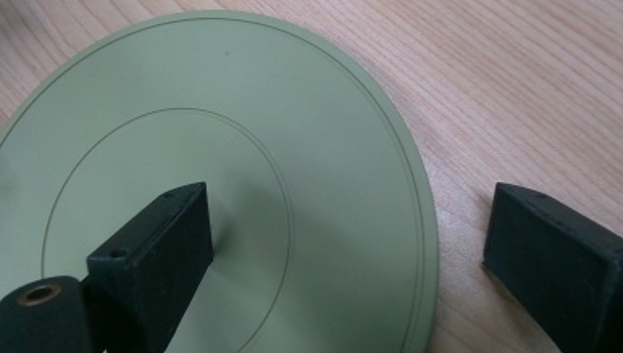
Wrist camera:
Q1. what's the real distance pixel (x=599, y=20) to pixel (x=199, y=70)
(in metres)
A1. ~0.130 m.

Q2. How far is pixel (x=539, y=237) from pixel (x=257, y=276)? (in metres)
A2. ~0.070 m.

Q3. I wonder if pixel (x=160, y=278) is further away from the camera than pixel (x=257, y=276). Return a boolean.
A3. False

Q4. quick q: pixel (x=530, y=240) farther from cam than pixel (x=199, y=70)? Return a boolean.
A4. False

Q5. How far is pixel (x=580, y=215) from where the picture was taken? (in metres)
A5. ~0.068 m.

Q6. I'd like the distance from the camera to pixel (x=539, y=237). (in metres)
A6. ~0.068 m.

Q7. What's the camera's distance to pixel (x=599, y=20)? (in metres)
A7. ~0.108 m.

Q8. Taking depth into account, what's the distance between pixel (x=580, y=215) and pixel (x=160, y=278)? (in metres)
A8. ~0.082 m.

